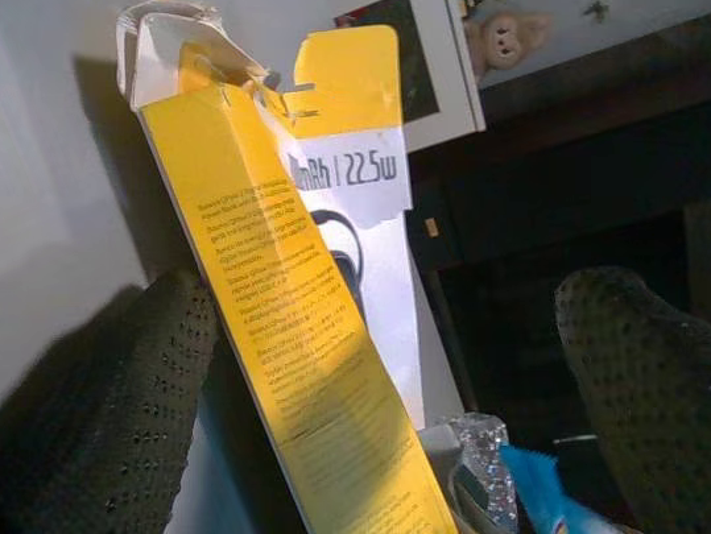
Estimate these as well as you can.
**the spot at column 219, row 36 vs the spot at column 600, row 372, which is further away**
spot at column 219, row 36

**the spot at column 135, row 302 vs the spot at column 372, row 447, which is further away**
spot at column 372, row 447

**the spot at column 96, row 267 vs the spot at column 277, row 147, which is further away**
spot at column 277, row 147

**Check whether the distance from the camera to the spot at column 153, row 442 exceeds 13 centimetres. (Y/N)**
N

